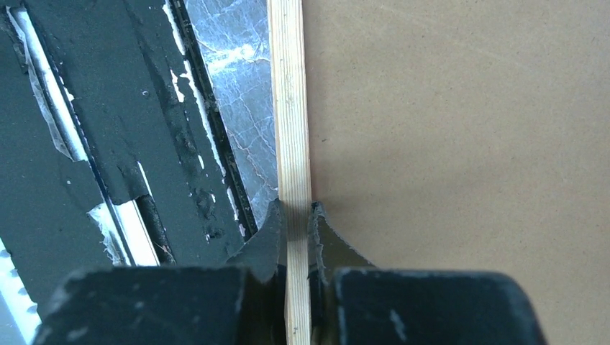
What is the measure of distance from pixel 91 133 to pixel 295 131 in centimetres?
9.9

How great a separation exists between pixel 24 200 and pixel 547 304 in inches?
11.27

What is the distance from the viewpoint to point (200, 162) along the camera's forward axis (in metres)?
0.158

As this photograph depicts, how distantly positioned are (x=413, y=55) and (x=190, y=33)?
0.359 feet

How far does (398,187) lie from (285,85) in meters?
0.077

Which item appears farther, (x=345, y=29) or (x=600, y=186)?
(x=600, y=186)

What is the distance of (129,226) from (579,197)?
24.2cm

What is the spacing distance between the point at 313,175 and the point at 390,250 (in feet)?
0.192

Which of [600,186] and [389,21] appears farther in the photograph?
[600,186]

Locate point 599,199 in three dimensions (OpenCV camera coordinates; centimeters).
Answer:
(16.4, 1.4, 17.1)

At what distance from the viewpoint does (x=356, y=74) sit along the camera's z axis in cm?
15.2

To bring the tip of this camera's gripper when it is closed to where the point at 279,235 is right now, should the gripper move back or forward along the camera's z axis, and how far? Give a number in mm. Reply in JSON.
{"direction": "back", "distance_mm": 50}

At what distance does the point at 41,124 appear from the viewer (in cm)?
14.6

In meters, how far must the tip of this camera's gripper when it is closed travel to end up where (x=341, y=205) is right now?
0.024

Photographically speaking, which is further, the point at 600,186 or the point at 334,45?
the point at 600,186

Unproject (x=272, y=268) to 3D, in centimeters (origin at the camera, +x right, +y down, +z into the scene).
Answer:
(-0.7, 2.1, 7.0)

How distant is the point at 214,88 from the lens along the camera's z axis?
154 mm

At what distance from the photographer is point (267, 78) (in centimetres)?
15.5

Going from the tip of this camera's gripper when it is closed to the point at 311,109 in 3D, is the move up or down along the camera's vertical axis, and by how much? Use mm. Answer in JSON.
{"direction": "up", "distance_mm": 48}

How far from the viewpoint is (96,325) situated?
3.0cm

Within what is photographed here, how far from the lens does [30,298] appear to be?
15.8 cm

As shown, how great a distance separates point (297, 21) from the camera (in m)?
0.140

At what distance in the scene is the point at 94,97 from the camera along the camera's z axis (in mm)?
148

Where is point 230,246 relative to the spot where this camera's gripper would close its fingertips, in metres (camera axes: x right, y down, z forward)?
(-0.037, 0.022, 0.016)

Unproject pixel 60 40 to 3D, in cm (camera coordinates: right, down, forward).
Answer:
(-11.2, -6.1, 14.2)
